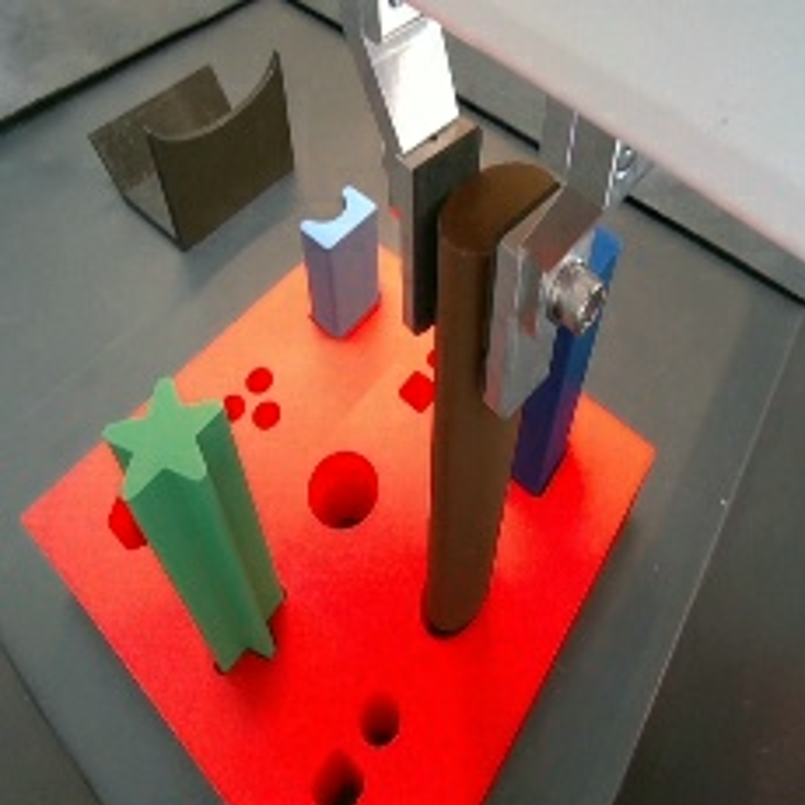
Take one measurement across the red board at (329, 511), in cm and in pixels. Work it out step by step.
Physical size: about 22.7 cm
Endpoints: (196, 363), (521, 725)
Size in pixels = sqrt((521 - 196)^2 + (725 - 363)^2) = 486 px
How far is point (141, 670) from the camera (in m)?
0.23
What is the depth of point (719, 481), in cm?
34.9
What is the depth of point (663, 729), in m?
0.26
